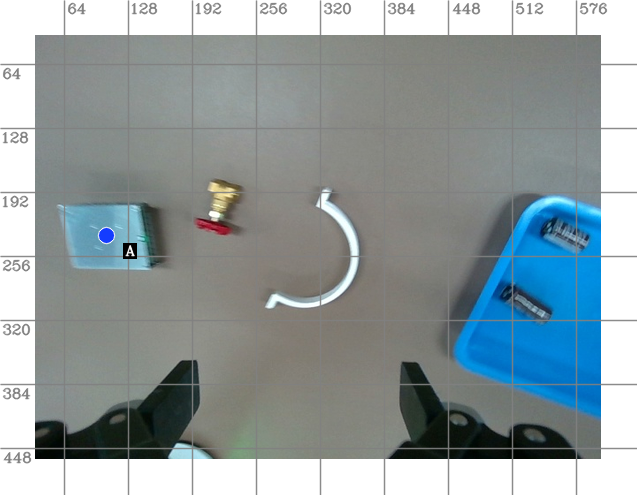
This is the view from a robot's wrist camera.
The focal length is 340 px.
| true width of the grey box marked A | 137 mm. |
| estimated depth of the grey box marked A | 508 mm. |
